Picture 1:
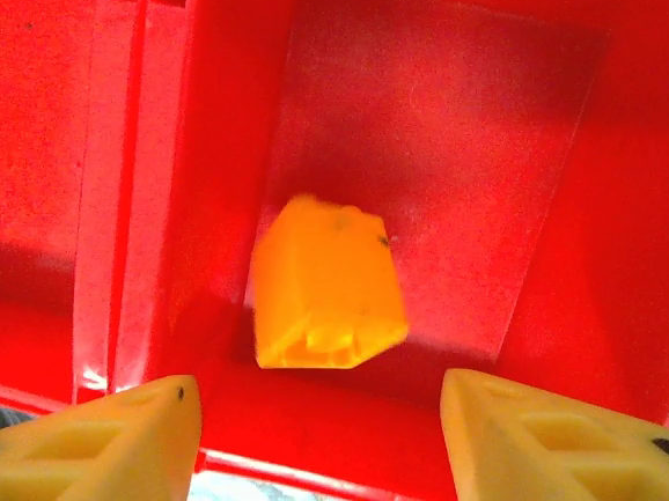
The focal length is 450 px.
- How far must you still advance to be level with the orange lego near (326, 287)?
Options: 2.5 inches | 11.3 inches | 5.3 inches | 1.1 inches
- 1.1 inches
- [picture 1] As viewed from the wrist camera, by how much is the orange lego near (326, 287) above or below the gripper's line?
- Up 0.3 inches
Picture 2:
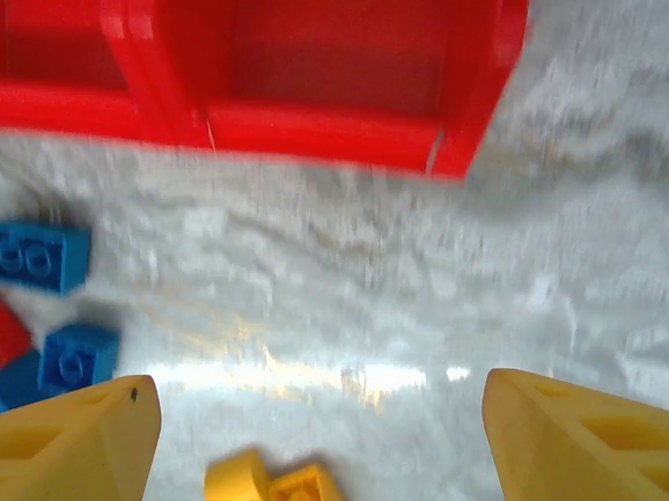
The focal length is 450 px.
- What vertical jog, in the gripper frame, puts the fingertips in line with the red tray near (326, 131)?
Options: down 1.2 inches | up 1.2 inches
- up 1.2 inches
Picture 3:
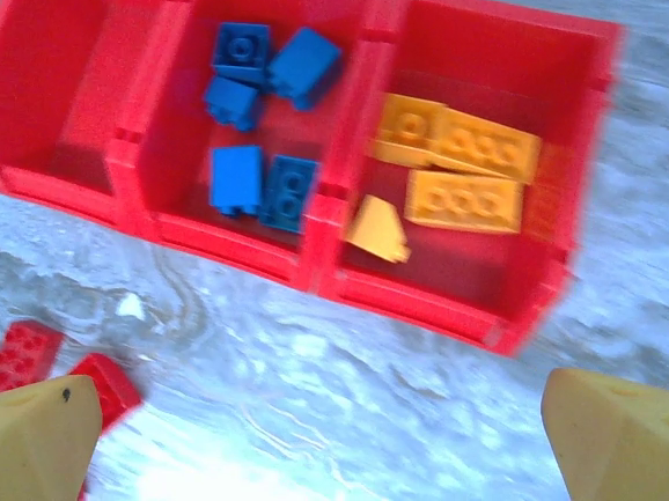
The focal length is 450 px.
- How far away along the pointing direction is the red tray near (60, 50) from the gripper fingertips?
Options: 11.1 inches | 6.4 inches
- 11.1 inches
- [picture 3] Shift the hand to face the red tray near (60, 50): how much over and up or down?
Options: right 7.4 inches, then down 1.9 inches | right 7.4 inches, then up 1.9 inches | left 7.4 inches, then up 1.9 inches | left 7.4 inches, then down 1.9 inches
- left 7.4 inches, then up 1.9 inches
